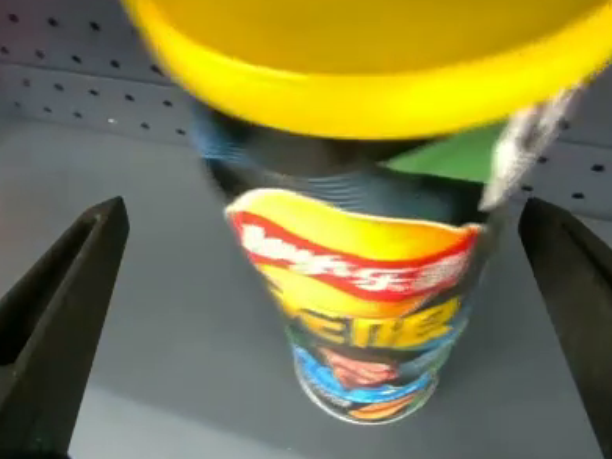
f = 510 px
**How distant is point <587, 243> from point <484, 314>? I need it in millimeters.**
160 millimeters.

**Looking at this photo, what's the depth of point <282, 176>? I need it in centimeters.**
6.9 centimeters.

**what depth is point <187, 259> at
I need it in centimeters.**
28.2 centimeters.

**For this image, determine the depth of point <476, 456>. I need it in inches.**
8.7 inches.

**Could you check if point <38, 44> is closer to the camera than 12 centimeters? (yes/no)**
No.

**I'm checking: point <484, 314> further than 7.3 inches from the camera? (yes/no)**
Yes.

